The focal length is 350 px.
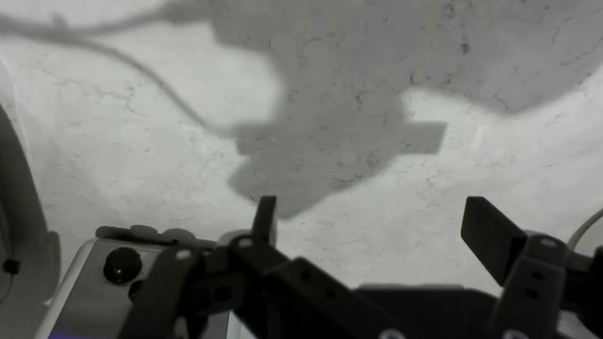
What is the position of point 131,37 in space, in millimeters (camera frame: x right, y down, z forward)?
(-109, -84, 217)

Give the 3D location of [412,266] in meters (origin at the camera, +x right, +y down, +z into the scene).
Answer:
(0.130, 0.114, 0.415)

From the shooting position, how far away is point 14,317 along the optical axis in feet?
1.543

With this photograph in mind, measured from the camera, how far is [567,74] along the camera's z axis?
0.246 metres

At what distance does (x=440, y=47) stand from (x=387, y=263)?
26.2cm

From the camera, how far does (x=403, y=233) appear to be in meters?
0.370

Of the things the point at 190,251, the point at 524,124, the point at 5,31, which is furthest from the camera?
the point at 524,124

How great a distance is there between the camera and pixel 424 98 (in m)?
0.255

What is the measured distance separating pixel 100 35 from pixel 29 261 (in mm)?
304

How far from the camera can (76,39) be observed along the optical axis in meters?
0.217

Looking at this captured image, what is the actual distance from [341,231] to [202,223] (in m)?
0.143

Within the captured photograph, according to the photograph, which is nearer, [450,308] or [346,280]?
[450,308]

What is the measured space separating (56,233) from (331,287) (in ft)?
1.212

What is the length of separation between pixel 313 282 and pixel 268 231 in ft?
0.138

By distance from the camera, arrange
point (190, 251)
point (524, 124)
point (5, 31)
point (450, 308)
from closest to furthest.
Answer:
point (450, 308) → point (190, 251) → point (5, 31) → point (524, 124)

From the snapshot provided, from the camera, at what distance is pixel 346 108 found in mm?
259

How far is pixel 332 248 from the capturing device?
1.253 feet

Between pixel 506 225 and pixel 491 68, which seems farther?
pixel 491 68

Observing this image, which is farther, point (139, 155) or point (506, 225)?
point (139, 155)

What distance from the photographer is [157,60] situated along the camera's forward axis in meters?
0.228

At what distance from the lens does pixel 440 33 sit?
0.730 feet

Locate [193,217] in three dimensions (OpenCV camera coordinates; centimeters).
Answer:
(-10.8, 4.5, 33.8)

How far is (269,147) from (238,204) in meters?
0.077
